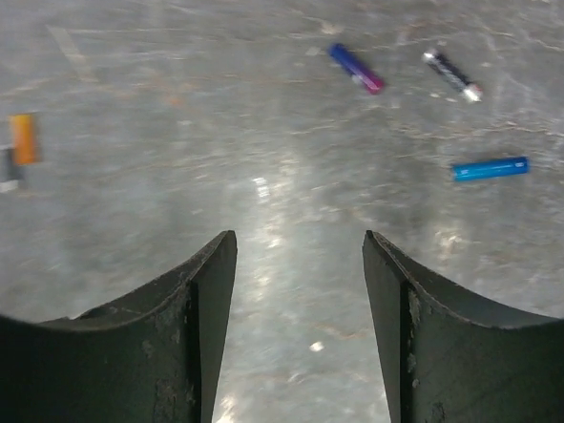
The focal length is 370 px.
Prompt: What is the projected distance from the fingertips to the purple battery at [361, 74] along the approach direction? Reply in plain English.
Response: About 13 centimetres.

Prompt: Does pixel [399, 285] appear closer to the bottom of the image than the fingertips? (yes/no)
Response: Yes.

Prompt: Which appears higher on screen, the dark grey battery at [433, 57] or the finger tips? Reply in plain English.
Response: In the picture, the dark grey battery at [433, 57] appears higher than the finger tips.

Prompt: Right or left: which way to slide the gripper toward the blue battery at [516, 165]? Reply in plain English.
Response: For the blue battery at [516, 165], it's right.

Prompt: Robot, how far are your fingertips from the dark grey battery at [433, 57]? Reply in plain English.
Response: Close to 15 centimetres.

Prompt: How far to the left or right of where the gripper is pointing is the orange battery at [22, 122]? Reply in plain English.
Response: 25 centimetres left or so.

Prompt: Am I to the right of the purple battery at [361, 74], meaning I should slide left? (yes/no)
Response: no

